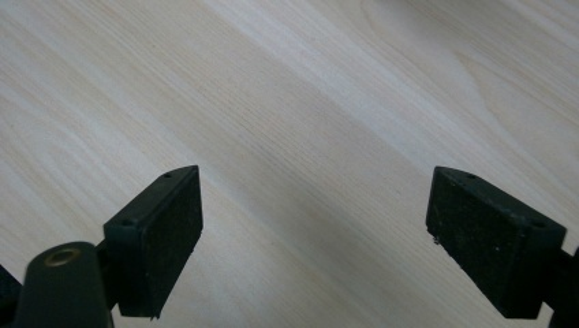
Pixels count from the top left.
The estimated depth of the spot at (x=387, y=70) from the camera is seventeen centimetres.
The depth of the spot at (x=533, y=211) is seven centimetres.
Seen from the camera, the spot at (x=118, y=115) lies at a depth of seventeen centimetres.
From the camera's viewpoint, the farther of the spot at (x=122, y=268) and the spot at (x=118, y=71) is the spot at (x=118, y=71).
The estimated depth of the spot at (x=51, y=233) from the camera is seventeen centimetres.
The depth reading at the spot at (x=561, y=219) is sixteen centimetres.
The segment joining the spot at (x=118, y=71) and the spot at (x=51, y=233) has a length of ten centimetres.
